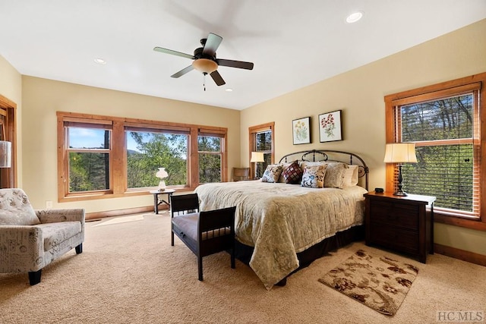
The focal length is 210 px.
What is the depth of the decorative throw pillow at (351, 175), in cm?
329.3
